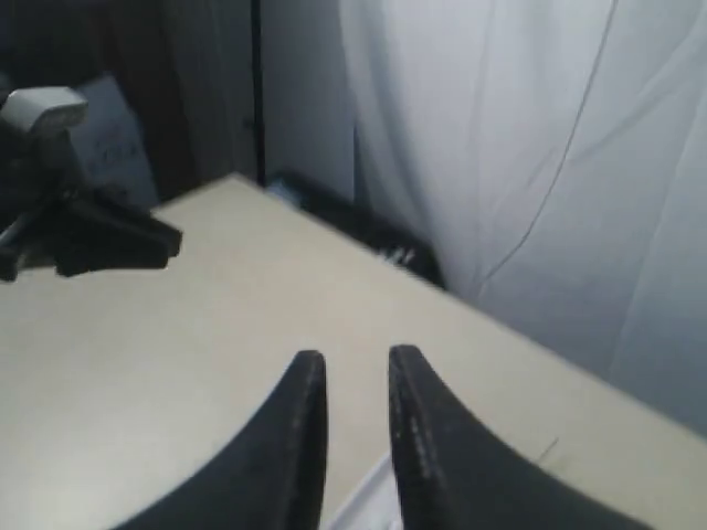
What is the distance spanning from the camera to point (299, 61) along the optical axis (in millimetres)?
1306

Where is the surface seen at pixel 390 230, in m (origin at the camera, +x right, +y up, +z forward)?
(0.095, 0.028, 1.340)

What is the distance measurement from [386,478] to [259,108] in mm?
1026

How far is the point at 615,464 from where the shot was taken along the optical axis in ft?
2.11

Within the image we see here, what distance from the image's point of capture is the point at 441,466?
7.2 cm

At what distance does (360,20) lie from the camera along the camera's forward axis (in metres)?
1.06

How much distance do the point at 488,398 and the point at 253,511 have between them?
707 mm

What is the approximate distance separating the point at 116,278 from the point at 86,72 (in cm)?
95.9

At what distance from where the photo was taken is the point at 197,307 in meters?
0.85

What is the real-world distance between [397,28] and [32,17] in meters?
1.04

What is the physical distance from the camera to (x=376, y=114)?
114.9cm

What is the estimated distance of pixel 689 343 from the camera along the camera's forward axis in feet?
2.56

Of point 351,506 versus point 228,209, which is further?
point 228,209

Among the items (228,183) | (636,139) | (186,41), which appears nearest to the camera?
(636,139)

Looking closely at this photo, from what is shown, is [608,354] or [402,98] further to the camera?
[402,98]

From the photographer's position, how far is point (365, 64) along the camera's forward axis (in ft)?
3.62

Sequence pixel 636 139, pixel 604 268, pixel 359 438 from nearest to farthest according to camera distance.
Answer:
pixel 359 438
pixel 636 139
pixel 604 268

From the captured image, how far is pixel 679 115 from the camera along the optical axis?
2.224 ft

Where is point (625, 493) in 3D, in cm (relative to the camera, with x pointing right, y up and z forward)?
(30.7, -28.2, 61.6)

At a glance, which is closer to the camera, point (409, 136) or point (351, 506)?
point (351, 506)

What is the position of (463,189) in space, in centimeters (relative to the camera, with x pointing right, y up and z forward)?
(20.8, 9.8, 101.8)

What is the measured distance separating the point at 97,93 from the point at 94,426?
1.20 metres

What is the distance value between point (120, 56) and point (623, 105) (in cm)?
145.4
